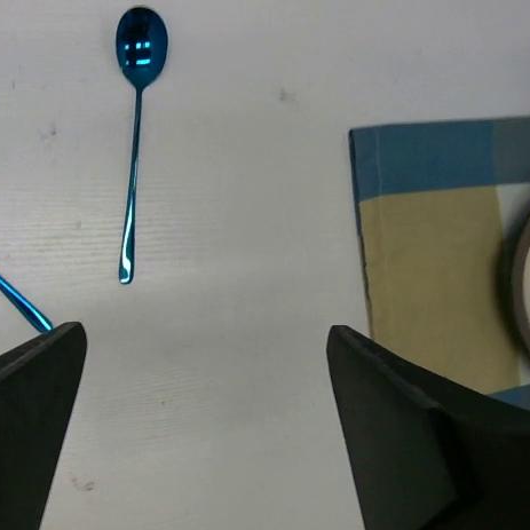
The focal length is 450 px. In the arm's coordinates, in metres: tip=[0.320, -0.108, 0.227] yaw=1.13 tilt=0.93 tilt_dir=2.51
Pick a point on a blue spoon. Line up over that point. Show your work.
Blue spoon: pixel (142, 40)
Spot straight below the gripper: (149, 310)
Gap right in the image ≈ -0.010 m
Gap up in the image ≈ 0.201 m
Image right, in the arm's axes = (cos(yaw), sin(yaw)) = (cos(1.13), sin(1.13)) = (0.427, 0.904)
Image up, in the arm's axes = (-sin(yaw), cos(yaw)) = (-0.904, 0.427)
Move = gap right · image right + gap up · image up = -0.010 · (0.427, 0.904) + 0.201 · (-0.904, 0.427) = (-0.186, 0.077) m
Goal = tip + move = (0.320, -0.108) + (-0.186, 0.077) = (0.134, -0.031) m
Length of the move = √((-0.186)² + 0.077²) = 0.201 m
Lined up before moving (within 0.02 m)? 0.201 ≥ 0.02, so no
